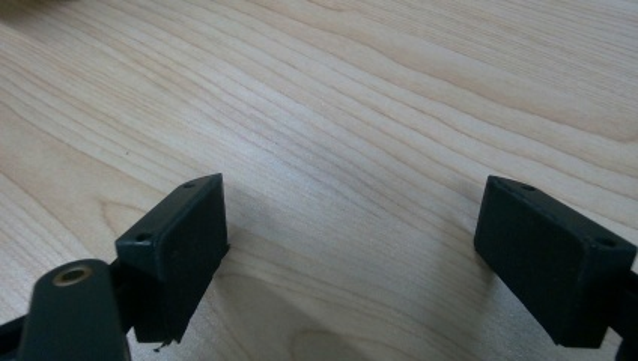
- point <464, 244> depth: 0.101m
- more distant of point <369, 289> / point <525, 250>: Point <369, 289>
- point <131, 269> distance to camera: 0.057m
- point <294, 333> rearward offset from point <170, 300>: 0.029m
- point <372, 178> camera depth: 0.112m
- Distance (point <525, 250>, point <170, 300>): 0.076m
